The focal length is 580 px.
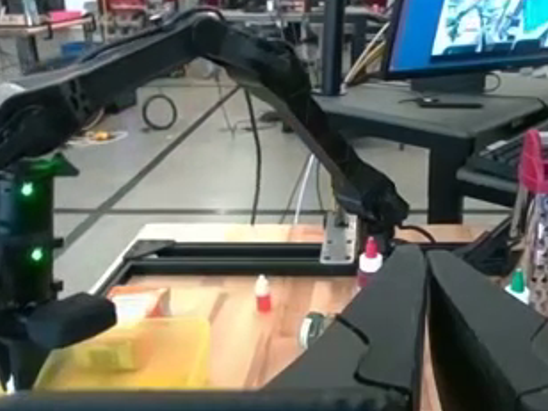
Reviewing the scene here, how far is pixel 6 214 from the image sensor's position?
50.1 cm

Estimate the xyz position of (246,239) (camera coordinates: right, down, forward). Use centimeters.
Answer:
(-3.4, 4.5, 81.1)

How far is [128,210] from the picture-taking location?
2824 mm

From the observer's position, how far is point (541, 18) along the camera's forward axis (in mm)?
998

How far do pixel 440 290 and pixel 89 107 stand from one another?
1.590 feet

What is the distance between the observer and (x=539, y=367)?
61 millimetres

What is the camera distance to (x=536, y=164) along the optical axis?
1.927 feet

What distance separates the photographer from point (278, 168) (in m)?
3.215

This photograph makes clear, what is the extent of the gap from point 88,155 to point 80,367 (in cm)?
303.3

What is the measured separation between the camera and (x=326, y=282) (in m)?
0.702

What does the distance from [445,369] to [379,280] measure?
0.058ft

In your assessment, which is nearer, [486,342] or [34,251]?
[486,342]

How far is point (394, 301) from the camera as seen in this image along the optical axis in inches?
3.20

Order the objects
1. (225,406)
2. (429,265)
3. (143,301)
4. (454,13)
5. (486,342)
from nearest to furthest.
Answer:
(225,406), (486,342), (429,265), (143,301), (454,13)

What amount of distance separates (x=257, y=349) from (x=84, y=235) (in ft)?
7.167

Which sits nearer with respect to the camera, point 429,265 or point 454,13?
point 429,265

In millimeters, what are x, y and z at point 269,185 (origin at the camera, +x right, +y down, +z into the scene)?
(-10, -105, 3037)

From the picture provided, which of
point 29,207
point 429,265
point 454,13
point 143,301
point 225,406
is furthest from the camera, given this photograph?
point 454,13

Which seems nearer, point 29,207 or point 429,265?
point 429,265

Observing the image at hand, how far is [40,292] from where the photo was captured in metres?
0.535

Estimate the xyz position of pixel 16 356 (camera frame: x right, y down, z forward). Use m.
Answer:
(-0.211, 0.126, 0.533)

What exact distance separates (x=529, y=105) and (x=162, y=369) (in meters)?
0.906

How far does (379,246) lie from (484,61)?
46.3cm
